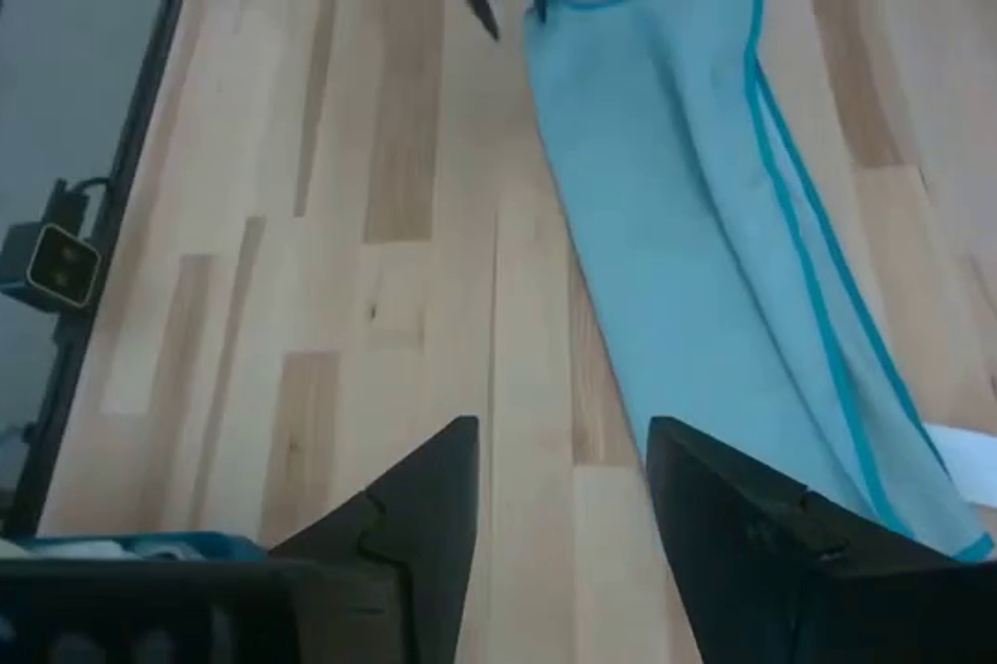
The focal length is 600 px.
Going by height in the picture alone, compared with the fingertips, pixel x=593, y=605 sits lower.
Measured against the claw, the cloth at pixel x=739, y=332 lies right.
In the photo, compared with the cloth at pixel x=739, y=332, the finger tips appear lower.
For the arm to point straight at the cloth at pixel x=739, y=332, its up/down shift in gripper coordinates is 6.1cm down.
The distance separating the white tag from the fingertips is 29.9cm.
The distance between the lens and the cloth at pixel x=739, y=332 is 33.7cm.
